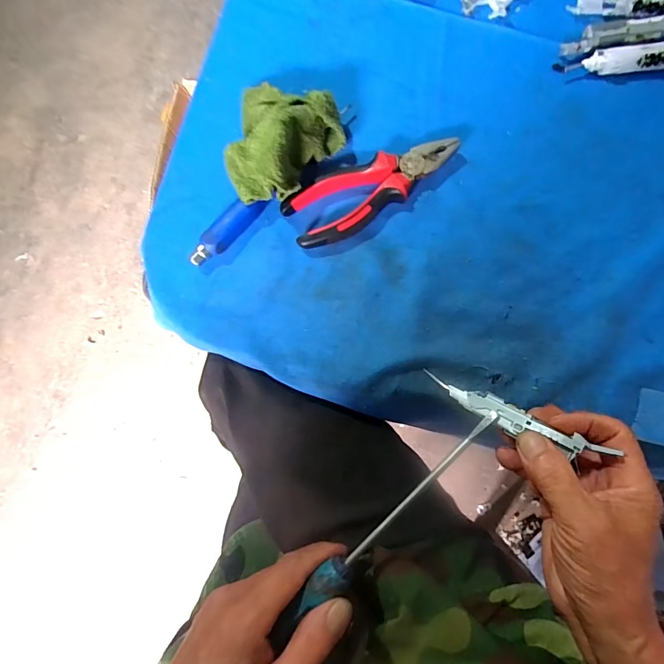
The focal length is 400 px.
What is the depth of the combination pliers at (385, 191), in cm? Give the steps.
Edges: (288, 215), (445, 138)
Physical size parallel to the image plane ≈ 15.0 cm
Apparent size = √((445 − 288)² + (215 − 138)²) = 175 px
Depth = focal length × physical size ÷ apparent size = 400 × 15.0 ÷ 175 = 34.3 cm
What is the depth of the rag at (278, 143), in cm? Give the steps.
Edges: (227, 146), (344, 146)
Physical size parallel to the image plane ≈ 9.6 cm
Apparent size = 344 − 227 = 117 px
Depth = focal length × physical size ÷ apparent size = 400 × 9.6 ÷ 117 = 32.8 cm
